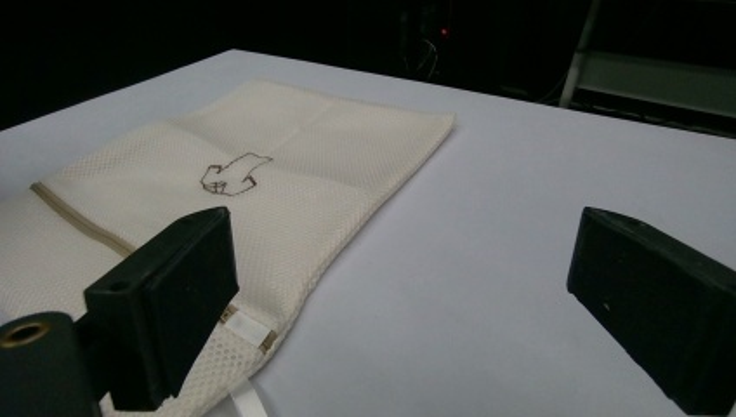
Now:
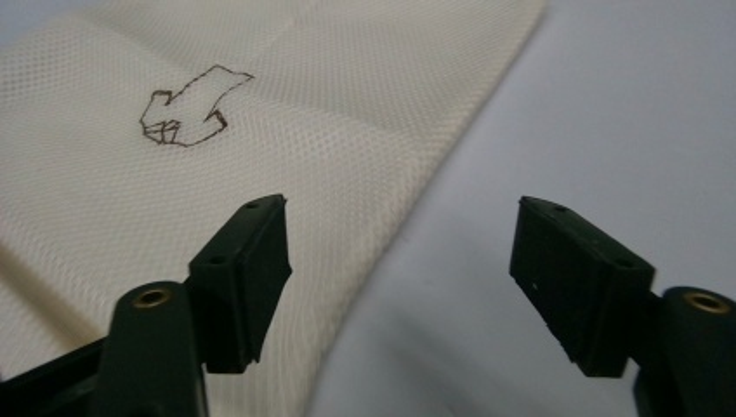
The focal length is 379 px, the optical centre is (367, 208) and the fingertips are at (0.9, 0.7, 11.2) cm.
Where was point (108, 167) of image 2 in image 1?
[180, 206]
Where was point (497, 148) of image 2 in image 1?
[417, 199]
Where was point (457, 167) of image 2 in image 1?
[392, 208]
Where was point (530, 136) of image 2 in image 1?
[438, 193]
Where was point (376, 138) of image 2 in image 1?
[345, 191]
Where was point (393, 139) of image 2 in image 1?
[355, 192]
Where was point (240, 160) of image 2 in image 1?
[263, 203]
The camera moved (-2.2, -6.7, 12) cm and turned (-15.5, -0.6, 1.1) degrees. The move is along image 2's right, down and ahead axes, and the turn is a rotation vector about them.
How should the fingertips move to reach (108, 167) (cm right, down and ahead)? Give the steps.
Match in image 1: (180, 206)
Lens distortion: small
With the camera's turn undone = (180, 206) rotated by (15.5, 0.6, -1.1) degrees = (177, 105)
Parallax in x = 177 − 108 = 69 px
Pixels from centre = 177 − 367 = -190 px
Depth = (focal length × move right − pixels from centre × move ahead) ÷ parallax = (379 × (-2.2) − (-190) × 12) ÷ 69 = (-833.8 − (-2280)) ÷ 69 = 1446.2 ÷ 69 = 21.0 cm
Right of the camera ≈ -14.5 cm
Down from the camera ≈ -2.3 cm
From the fingertips = (right, down, depth) − fingertips = (-14.5, -2.3, 21.0) − (0.9, 0.7, 11.2) = (-15.4, -3.0, 9.8) cm
Is that point where the fingertips would close? no
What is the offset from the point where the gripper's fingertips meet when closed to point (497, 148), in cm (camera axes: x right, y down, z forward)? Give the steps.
Match in image 1: (417, 199)
Lens distortion: small
With the camera's turn undone = (417, 199) rotated by (15.5, 0.6, -1.1) degrees = (422, 92)
Parallax in x = 422 − 497 = -75 px
Pixels from centre = 422 − 367 = 55 px
Depth = (focal length × move right − pixels from centre × move ahead) ÷ parallax = (379 × (-2.2) − 55 × 12) ÷ (-75) = (-833.8 − 660) ÷ (-75) = -1493.8 ÷ (-75) = 19.9 cm
Right of the camera = (x − centre x) × depth ÷ focal length = (497 − 367) × 19.9 ÷ 379 = 6.8 cm
Down from the camera = (y − centre y) × depth ÷ focal length = (148 − 208) × 19.9 ÷ 379 = -3.2 cm
From the fingertips = (right, down, depth) − fingertips = (6.8, -3.2, 19.9) − (0.9, 0.7, 11.2) = (5.9, -3.9, 8.7) cm
Is that point where the fingertips would close? no
